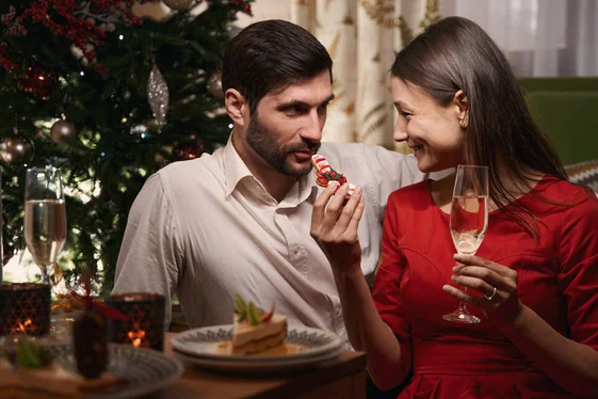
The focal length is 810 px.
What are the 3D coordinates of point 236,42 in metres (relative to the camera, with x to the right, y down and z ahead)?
(-0.17, -0.42, 2.19)

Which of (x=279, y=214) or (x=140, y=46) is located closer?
(x=279, y=214)

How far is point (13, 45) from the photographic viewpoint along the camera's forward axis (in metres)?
3.34

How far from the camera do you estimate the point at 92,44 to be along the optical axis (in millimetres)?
3421

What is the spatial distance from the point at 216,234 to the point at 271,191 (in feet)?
0.68

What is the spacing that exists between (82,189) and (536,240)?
2422 mm

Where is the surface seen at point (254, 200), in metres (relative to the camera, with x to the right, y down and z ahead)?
(-0.12, 0.00, 2.11)

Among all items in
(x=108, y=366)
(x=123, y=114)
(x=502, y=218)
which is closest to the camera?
(x=108, y=366)

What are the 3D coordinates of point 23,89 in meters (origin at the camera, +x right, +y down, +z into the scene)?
(-1.13, -0.45, 3.34)

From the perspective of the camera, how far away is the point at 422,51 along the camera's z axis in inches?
75.6

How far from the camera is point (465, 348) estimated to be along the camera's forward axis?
5.99 ft

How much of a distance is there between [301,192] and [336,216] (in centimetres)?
57

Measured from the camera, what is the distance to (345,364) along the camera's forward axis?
122 cm

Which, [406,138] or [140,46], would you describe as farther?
[140,46]

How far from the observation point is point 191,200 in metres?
2.08

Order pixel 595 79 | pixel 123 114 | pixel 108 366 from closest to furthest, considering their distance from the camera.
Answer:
pixel 108 366 → pixel 595 79 → pixel 123 114

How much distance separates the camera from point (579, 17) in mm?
3425

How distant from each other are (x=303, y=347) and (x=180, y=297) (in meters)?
0.97

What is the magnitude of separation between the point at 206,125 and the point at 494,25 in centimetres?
136

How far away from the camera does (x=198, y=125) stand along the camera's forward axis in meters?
3.46

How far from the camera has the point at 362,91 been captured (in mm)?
3891

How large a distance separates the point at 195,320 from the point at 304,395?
1.00 m

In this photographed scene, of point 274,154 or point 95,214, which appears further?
point 95,214
